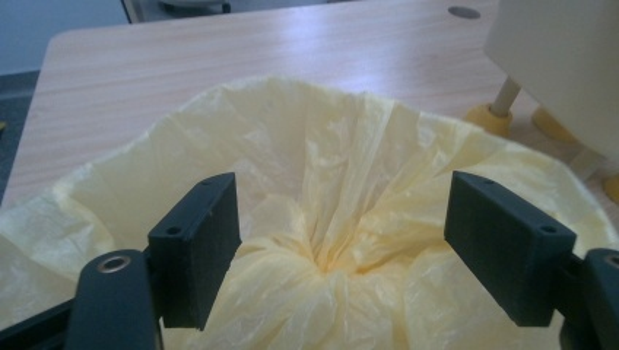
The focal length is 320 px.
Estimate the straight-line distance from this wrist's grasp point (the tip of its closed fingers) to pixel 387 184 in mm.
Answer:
59

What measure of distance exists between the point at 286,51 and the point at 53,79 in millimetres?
233

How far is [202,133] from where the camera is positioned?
161 millimetres

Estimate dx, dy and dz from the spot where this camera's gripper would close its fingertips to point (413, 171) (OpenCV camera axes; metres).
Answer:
(0.040, -0.008, 0.040)

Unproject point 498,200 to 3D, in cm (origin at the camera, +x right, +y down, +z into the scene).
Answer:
(4.8, 0.7, 7.9)

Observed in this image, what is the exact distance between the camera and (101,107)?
0.901 ft

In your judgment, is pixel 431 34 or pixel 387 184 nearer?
pixel 387 184

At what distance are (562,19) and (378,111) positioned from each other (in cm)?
11.9

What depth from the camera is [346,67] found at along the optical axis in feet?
1.132

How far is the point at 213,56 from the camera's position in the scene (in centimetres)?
34.7

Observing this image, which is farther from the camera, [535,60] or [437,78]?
[437,78]

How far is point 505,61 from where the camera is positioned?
212 mm

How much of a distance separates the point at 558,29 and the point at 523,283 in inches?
6.92

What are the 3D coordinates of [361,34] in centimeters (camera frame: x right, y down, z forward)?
(6.8, -18.1, 40.7)

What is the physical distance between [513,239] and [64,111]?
328mm

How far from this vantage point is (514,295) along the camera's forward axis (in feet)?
0.235

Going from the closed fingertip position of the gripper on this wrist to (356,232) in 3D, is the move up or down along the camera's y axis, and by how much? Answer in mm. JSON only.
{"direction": "down", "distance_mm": 24}

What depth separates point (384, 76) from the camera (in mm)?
336

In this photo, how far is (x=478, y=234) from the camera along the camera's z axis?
3.36 inches

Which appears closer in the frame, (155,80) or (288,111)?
(288,111)

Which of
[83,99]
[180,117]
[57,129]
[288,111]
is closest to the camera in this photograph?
[180,117]

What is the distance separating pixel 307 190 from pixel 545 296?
0.400ft

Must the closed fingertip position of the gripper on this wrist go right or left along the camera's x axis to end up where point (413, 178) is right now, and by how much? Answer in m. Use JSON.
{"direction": "right", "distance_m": 0.040}

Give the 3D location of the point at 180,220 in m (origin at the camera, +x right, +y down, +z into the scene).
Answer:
(-0.029, 0.010, 0.070)

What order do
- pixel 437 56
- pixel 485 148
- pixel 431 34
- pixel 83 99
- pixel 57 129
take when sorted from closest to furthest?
pixel 485 148 < pixel 57 129 < pixel 83 99 < pixel 437 56 < pixel 431 34

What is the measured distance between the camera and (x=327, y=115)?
0.168 metres

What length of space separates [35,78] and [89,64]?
1.264 metres
